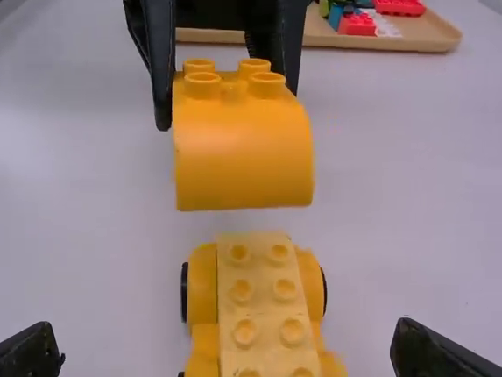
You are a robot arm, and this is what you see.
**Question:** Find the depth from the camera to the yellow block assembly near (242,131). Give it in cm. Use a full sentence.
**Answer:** The camera is 7.6 centimeters from the yellow block assembly near (242,131).

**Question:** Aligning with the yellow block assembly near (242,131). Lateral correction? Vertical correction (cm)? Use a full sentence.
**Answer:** Move the gripper 0.4 centimeters to the right and 5.6 centimeters up.

